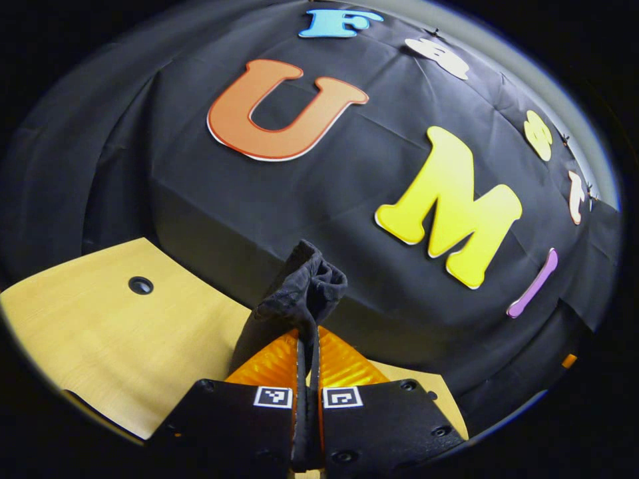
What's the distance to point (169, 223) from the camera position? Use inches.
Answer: I'd estimate 15.7 in.
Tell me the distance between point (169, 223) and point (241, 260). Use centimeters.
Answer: roughly 20.7 cm
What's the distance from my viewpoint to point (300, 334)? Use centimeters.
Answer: I'd say 12.3 cm.
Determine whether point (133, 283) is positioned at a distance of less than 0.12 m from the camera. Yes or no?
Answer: no
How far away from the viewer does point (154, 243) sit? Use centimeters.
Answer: The depth is 44.2 cm.
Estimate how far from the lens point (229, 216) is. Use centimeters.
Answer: Around 38.7 cm.
